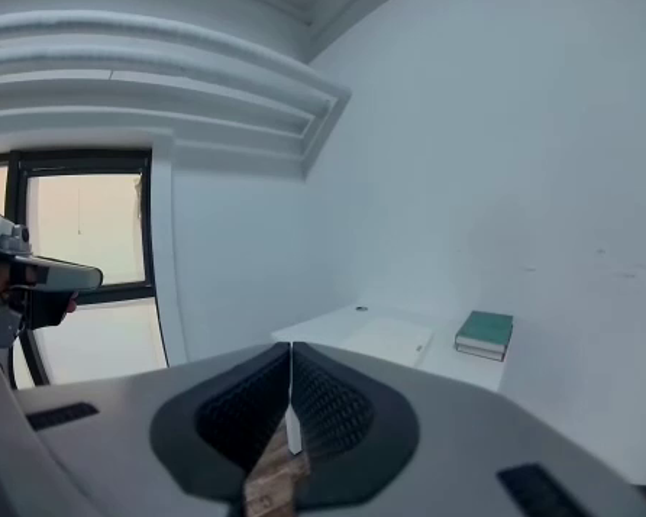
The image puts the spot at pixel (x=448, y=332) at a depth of 33.9 inches.
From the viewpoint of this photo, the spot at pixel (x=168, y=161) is 36.7 inches away.
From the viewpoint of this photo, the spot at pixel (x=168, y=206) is 38.2 inches away.
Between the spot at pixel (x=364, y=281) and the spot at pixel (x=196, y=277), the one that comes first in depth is the spot at pixel (x=196, y=277).
